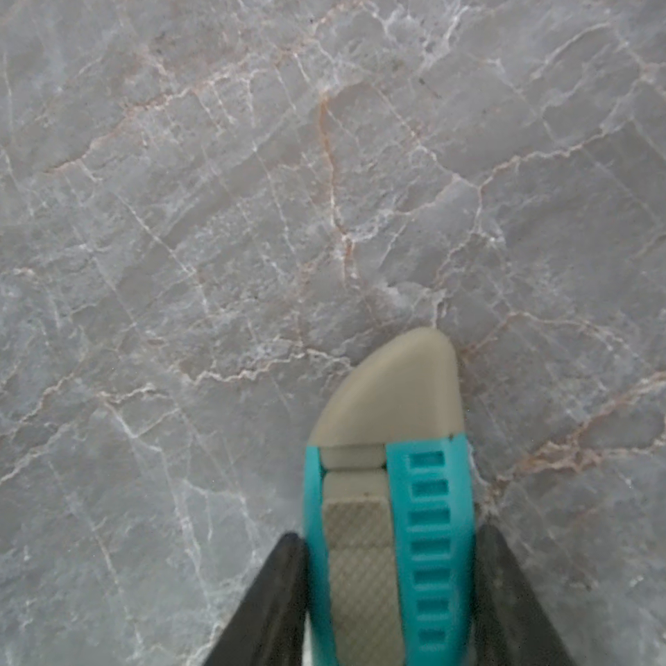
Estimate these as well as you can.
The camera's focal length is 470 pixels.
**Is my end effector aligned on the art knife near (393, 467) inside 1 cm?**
No.

